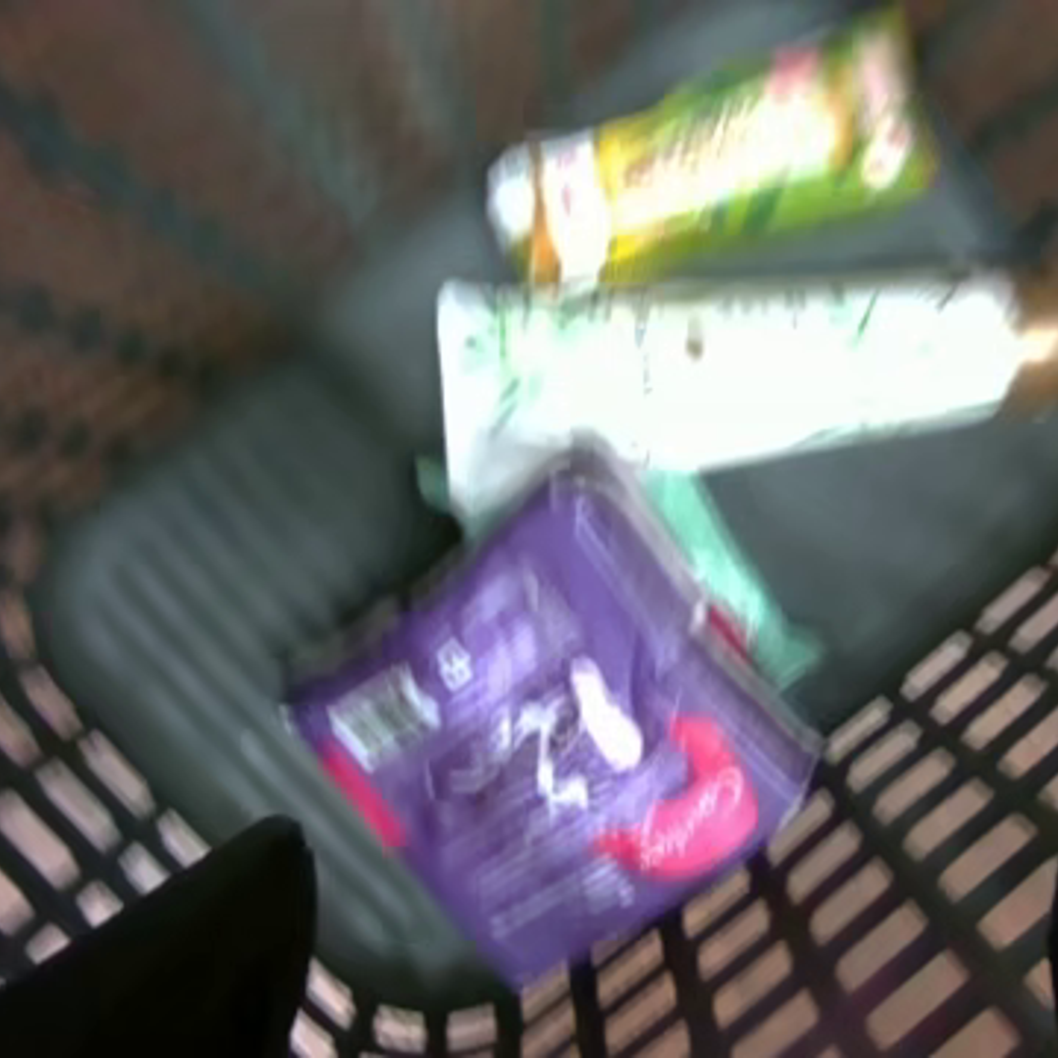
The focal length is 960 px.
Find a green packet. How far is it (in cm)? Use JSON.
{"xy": [786, 145], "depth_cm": 29.7}
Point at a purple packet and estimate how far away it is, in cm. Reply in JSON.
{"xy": [551, 733], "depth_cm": 27.4}
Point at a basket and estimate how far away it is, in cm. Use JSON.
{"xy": [72, 192], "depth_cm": 18.2}
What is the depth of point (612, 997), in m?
0.309
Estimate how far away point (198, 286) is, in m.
0.243
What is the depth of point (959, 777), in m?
0.285
